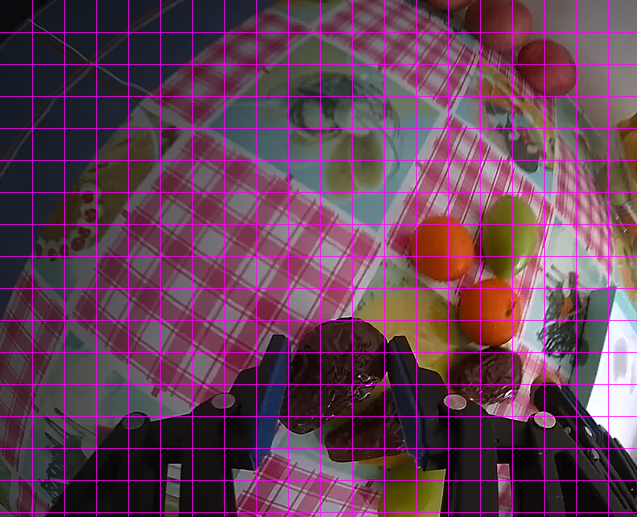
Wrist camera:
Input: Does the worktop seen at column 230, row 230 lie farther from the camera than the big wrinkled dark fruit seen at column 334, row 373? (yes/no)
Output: yes
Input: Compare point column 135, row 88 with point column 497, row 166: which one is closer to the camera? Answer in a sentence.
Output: Point column 135, row 88 sits closer.
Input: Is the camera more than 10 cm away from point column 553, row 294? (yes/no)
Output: yes
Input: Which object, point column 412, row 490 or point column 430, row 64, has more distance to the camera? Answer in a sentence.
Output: Point column 430, row 64 is further.
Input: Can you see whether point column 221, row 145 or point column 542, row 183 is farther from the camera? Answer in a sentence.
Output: Point column 542, row 183 lies farther out.
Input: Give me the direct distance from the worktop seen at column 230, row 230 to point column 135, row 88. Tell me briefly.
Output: About 12.3 cm, straight-line.
